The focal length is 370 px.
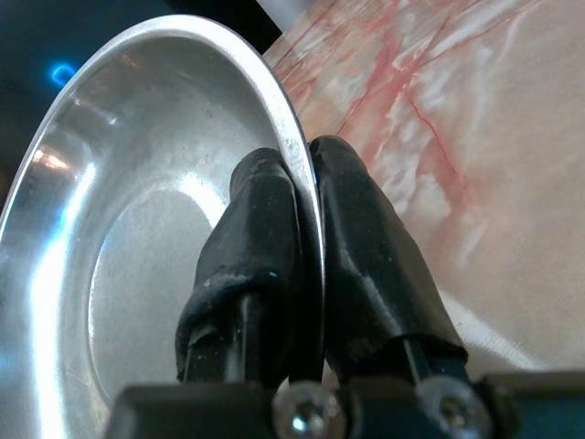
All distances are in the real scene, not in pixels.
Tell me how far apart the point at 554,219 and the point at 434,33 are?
23.0 centimetres

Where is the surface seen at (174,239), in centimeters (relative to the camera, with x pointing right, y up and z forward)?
(-4.8, -1.0, 14.8)

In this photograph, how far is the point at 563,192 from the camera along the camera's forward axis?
0.147 m

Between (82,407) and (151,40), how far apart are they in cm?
15.4

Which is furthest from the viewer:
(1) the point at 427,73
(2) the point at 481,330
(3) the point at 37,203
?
(1) the point at 427,73

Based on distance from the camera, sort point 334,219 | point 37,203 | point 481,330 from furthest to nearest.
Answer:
point 37,203 → point 481,330 → point 334,219

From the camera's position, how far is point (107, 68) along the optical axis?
0.150 meters

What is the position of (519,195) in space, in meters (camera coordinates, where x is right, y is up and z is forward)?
(0.100, 0.008, 0.161)

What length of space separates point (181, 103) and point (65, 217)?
0.096 metres

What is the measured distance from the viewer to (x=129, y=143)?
17.1 centimetres

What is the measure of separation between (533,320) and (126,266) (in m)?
0.167

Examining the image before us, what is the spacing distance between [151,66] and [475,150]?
0.163 meters

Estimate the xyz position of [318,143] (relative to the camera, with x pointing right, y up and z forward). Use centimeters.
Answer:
(0.6, 1.7, 8.5)

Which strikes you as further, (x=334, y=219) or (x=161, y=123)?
(x=161, y=123)

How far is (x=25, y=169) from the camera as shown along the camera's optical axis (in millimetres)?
181

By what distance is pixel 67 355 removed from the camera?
0.173 m

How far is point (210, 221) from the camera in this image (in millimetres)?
136

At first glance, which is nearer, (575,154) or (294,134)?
(294,134)

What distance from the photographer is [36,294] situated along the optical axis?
0.604 ft

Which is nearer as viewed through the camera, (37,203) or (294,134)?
(294,134)

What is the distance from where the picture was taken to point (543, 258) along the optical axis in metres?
0.140

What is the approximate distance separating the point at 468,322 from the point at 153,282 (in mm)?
129

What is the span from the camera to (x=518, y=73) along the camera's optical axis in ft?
0.680
